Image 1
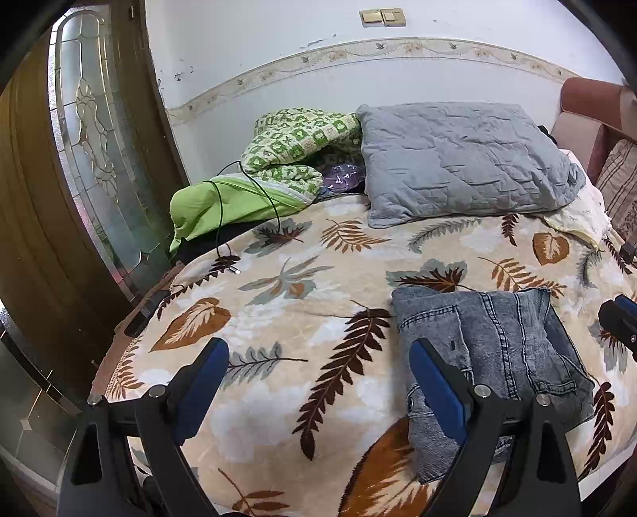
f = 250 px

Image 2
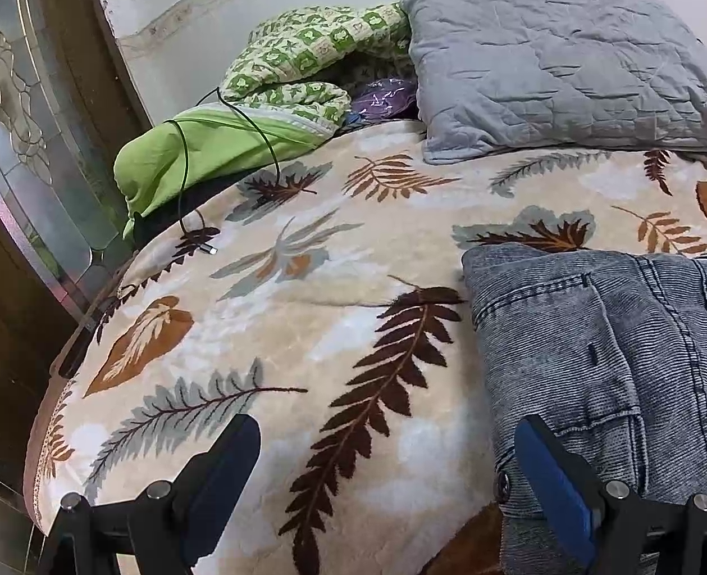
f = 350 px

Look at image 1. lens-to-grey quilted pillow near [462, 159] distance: 454mm
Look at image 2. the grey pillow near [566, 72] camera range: 343mm
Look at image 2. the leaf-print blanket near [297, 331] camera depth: 264mm
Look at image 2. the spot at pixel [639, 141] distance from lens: 348mm
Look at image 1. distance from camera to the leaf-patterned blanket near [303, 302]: 371mm
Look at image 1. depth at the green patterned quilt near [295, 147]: 599mm
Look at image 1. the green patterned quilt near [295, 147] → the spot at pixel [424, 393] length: 652mm
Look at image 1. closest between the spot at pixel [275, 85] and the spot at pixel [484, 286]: The spot at pixel [484, 286]
